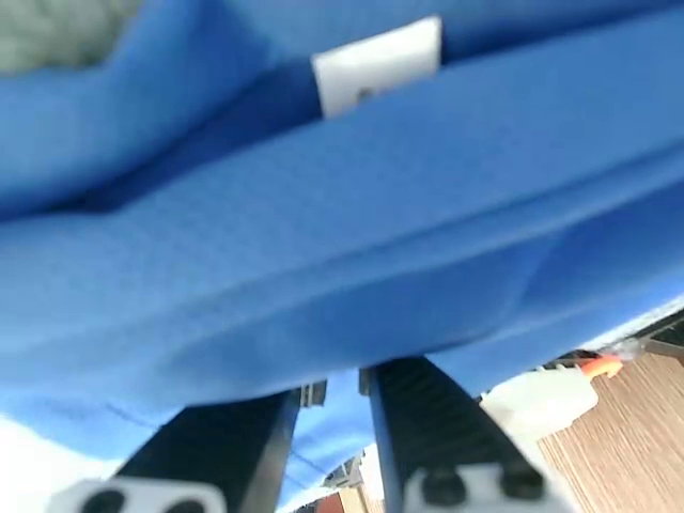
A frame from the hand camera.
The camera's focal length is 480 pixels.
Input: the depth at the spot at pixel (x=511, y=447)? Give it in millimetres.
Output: It's 85mm away.
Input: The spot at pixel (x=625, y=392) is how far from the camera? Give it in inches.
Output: Around 14.4in.
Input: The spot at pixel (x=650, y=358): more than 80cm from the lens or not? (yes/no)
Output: No.
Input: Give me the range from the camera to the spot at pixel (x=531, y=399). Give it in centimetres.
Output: The camera is 19.1cm from the spot at pixel (x=531, y=399).
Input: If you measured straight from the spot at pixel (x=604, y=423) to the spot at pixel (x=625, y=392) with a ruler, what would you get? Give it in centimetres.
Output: Somewhere around 2.8cm.
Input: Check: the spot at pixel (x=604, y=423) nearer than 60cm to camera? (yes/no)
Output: Yes.
